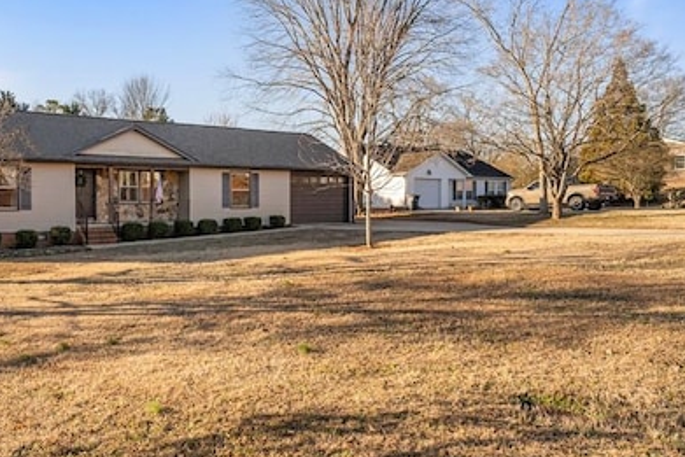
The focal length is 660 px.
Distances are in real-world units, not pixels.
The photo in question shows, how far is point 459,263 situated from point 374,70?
6.40m

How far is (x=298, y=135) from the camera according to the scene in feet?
97.8

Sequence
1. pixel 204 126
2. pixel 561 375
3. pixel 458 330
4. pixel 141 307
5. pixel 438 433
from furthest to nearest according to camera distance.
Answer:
pixel 204 126, pixel 141 307, pixel 458 330, pixel 561 375, pixel 438 433

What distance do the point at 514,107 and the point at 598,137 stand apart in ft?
12.9

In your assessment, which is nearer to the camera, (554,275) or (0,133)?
(554,275)

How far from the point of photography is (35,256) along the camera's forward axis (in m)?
16.8

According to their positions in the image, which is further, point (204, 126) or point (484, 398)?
point (204, 126)

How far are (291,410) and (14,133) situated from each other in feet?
48.7

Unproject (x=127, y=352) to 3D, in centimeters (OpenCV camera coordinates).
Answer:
(-224, 129, 680)

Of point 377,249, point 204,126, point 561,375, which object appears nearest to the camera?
point 561,375

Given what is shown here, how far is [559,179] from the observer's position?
26263 mm

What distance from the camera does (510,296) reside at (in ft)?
28.4

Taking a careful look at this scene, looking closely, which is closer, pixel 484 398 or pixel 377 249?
pixel 484 398

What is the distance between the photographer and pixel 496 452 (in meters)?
4.37

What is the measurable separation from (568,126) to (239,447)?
2353 cm

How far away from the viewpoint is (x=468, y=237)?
18462mm

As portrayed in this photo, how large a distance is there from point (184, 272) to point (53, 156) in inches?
372

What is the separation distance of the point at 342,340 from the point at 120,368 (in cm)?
222

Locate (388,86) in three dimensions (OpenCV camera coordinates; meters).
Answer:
(1.11, -3.50, 16.29)

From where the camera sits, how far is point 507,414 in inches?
196

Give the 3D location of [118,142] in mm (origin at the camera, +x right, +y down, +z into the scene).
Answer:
(-7535, -2869, 21460)

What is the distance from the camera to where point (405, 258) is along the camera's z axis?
13107mm

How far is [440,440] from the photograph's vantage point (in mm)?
4546
